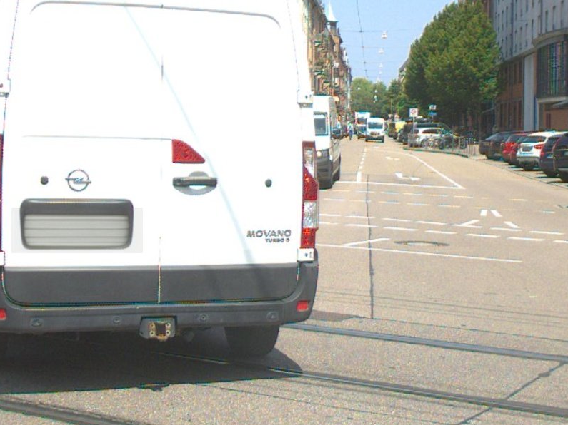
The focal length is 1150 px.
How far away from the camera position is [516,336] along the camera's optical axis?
854 centimetres

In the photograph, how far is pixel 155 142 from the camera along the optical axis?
6.33 metres

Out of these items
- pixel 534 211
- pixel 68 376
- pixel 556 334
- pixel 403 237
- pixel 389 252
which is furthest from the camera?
pixel 534 211

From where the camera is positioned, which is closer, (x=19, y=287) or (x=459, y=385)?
(x=19, y=287)

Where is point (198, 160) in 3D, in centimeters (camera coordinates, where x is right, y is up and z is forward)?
(-48, 28, 646)

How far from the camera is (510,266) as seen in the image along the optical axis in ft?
44.4

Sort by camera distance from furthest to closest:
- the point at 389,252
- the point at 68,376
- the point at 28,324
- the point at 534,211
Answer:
the point at 534,211 > the point at 389,252 > the point at 68,376 > the point at 28,324

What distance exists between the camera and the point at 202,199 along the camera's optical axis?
6475 mm

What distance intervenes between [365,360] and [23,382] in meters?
2.21

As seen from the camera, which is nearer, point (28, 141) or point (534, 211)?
point (28, 141)

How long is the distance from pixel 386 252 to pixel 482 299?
14.2 ft

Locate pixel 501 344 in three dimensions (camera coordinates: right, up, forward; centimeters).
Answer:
(155, -89, 829)

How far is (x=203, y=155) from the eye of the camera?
640 cm

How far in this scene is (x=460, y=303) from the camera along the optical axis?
33.5ft

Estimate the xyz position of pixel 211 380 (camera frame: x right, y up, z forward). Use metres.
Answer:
(-0.40, -0.88, 6.46)

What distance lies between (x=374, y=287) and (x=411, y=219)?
951 centimetres

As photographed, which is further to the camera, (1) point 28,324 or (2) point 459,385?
(2) point 459,385

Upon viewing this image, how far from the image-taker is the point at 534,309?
394 inches

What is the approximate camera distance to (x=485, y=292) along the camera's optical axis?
11068mm

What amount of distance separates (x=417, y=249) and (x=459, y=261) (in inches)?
65.3

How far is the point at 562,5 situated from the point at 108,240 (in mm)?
73728

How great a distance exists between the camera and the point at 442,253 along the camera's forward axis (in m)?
14.8

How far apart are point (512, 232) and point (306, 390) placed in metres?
12.3
